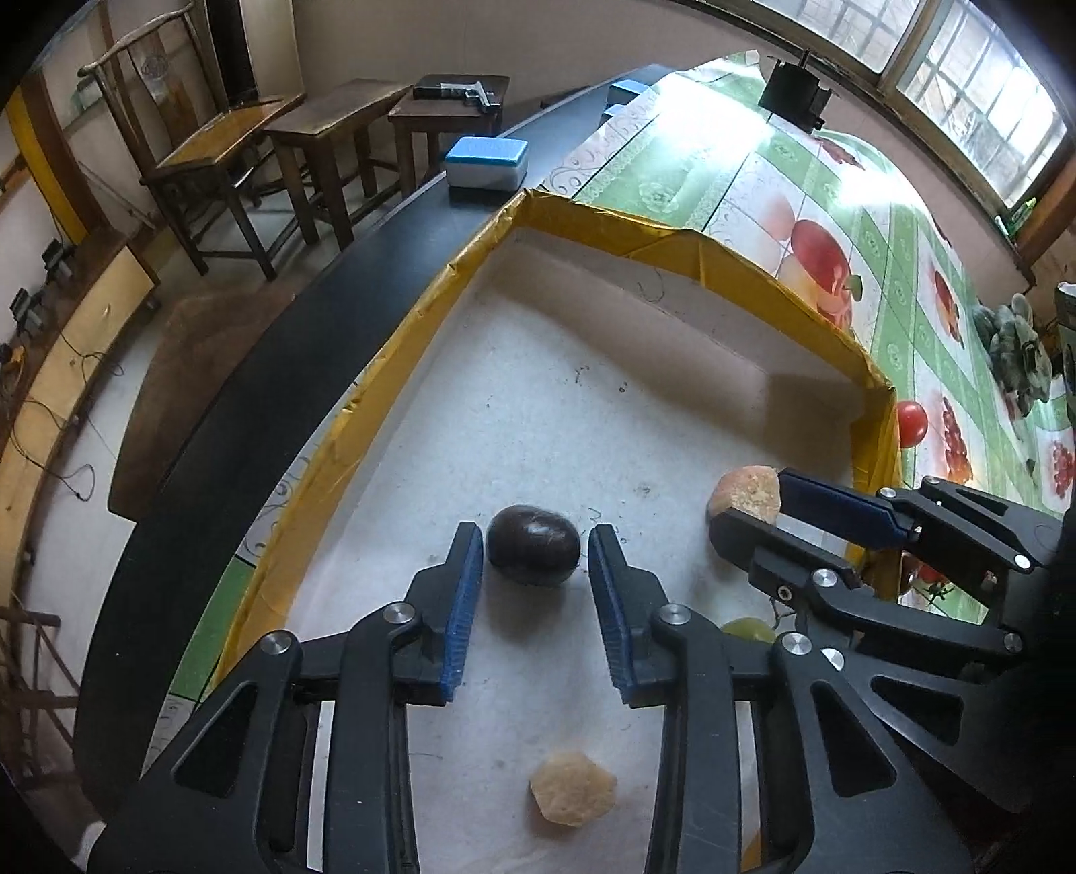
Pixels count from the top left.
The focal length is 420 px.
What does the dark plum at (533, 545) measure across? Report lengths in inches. 1.1 in.
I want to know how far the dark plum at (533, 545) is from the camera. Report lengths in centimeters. 11.1 cm.
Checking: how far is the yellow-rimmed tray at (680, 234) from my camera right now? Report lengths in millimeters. 131 mm.
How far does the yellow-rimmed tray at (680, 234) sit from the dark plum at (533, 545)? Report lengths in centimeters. 11.8 cm.
